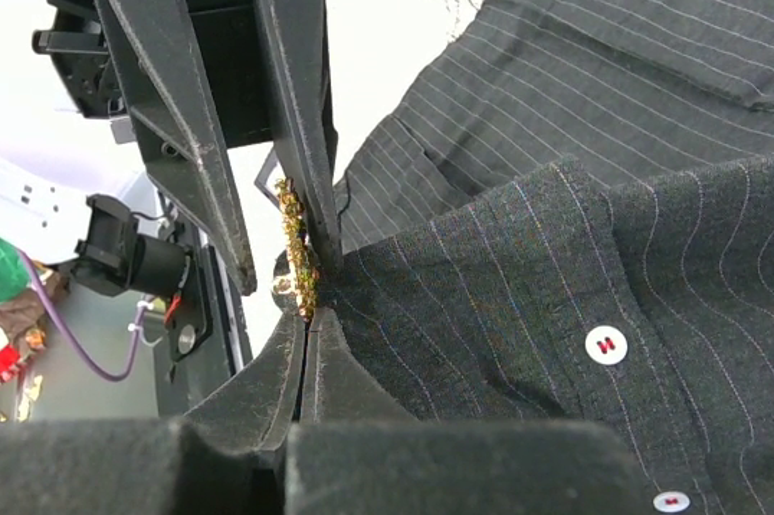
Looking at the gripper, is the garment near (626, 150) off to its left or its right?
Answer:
Relative to the gripper, the garment near (626, 150) is on the right.
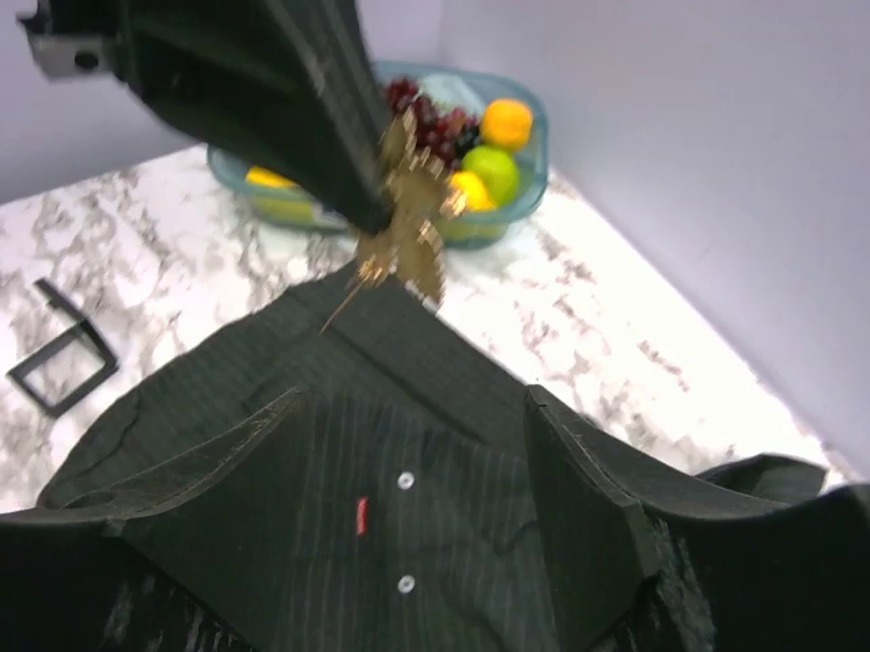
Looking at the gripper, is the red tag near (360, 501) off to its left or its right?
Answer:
Relative to the gripper, the red tag near (360, 501) is on the left.
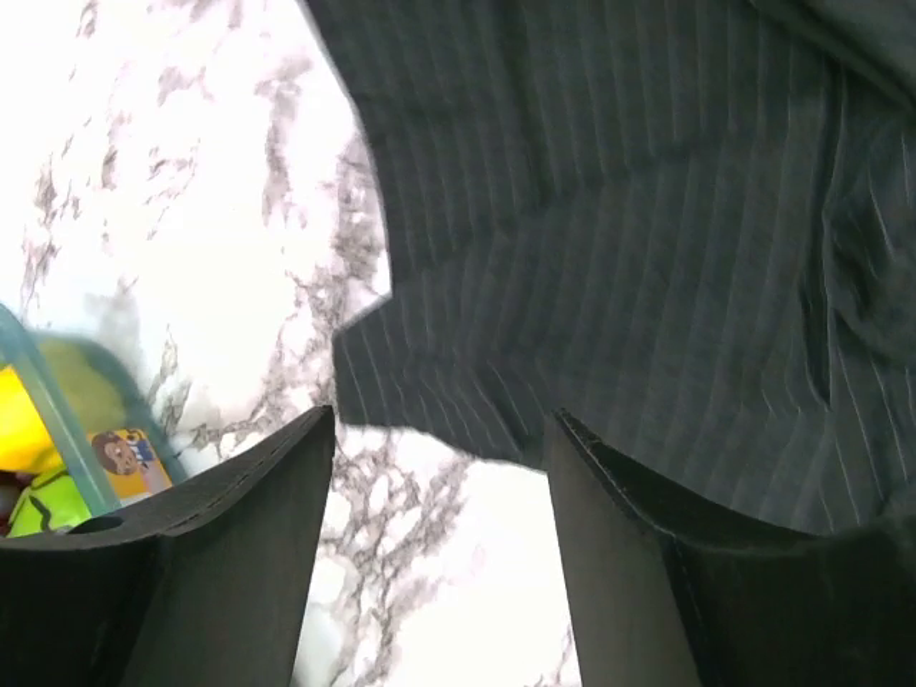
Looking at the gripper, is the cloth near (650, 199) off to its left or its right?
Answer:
Relative to the gripper, the cloth near (650, 199) is on the right.
